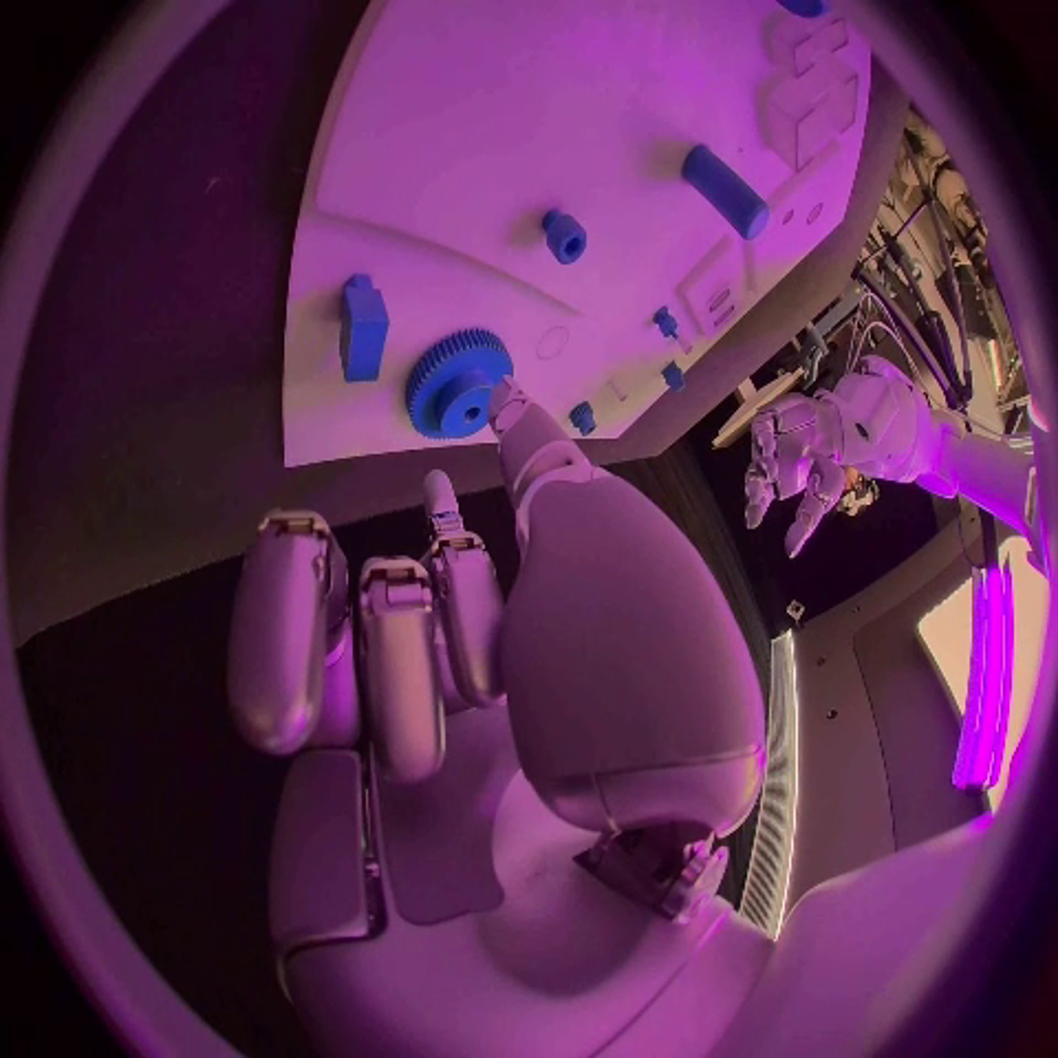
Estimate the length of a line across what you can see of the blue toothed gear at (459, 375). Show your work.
Physical size ≈ 5.3 cm
Endpoints: (429, 436), (481, 332)
Apparent size = sqrt((481 - 429)^2 + (436 - 332)^2) = 116 px
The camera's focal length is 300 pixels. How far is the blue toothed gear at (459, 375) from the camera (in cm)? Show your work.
Depth = focal length * physical size / apparent size = 300 * 5.3 / 116 = 13.7 cm
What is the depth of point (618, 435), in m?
0.386
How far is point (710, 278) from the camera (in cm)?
16.2
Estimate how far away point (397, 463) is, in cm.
18.9
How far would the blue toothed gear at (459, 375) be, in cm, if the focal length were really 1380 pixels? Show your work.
Depth = focal length * physical size / apparent size = 1380 * 5.3 / 116 = 63.1 cm
